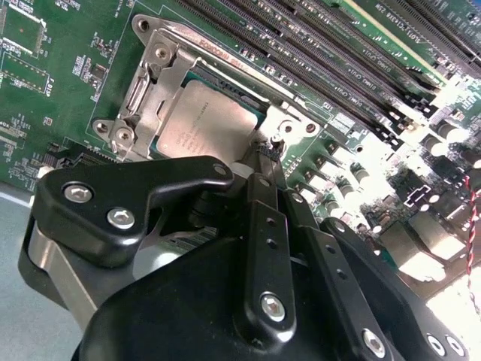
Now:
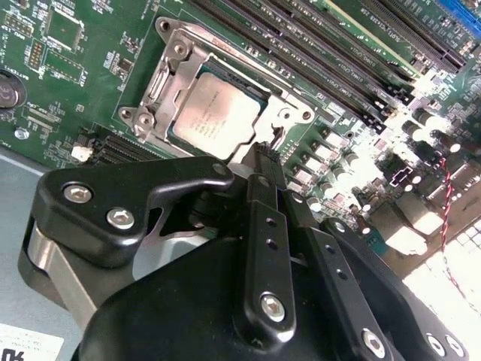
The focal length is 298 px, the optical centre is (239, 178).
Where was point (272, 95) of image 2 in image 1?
[271, 105]
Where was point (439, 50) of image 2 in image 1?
[467, 53]
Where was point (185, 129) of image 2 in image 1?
[170, 145]
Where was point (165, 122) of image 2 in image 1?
[147, 137]
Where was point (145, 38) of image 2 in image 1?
[120, 40]
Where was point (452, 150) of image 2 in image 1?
[475, 165]
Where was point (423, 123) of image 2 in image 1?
[444, 136]
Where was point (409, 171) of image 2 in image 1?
[427, 189]
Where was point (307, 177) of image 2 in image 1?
[310, 196]
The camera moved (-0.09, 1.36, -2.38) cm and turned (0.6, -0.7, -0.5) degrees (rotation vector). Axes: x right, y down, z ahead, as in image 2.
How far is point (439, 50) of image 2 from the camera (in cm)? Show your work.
Same point in image 1: (467, 53)
Lens distortion: small
With the camera's turn undone = (467, 53) rotated by (-0.6, 0.7, 0.5) degrees = (473, 58)
Shift in x = 473 - 439 = 34 px
Pixels from centre = 473 - 239 = 234 px
Depth = (focal length * move right - pixels from centre * move ahead) / shift = (298 * (-0.09) - 234 * (-2.38)) / 34 = (-26.82 - (-556.92)) / 34 = 530.1 / 34 = 15.6 cm
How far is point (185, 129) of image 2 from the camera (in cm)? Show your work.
Same point in image 1: (170, 145)
Lens distortion: small
With the camera's turn undone = (170, 145) rotated by (-0.6, 0.7, 0.5) degrees = (174, 148)
Shift in y = 148 - 129 = 19 px
Pixels from centre = 148 - 178 = -30 px
Depth = (focal length * move down - pixels from centre * move ahead) / shift = (298 * 1.36 - (-30) * (-2.38)) / 19 = (405.28 - 71.4) / 19 = 333.88 / 19 = 17.6 cm
